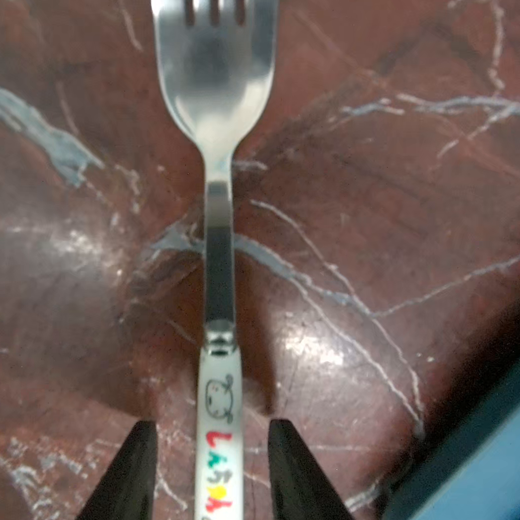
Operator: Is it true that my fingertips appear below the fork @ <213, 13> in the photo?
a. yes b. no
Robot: a.
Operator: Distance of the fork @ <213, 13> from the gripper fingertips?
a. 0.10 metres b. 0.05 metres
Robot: a.
